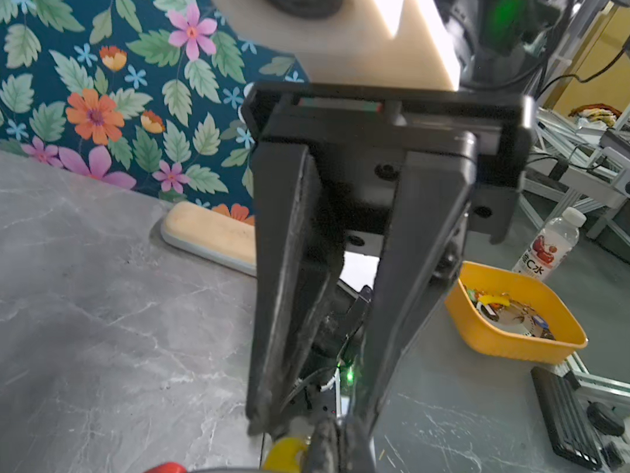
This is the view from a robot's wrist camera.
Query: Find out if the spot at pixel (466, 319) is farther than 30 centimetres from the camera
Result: yep
